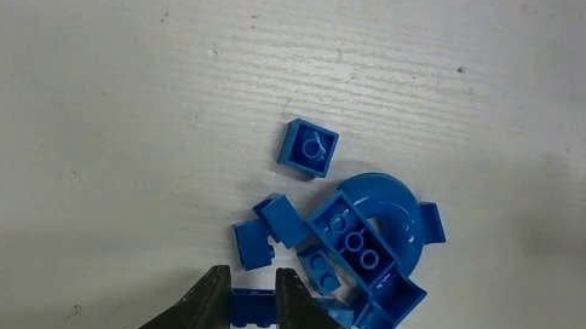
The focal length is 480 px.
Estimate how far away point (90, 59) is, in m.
0.147
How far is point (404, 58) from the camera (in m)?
0.174
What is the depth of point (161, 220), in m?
0.158
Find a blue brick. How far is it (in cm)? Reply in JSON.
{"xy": [309, 145], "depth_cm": 16.2}
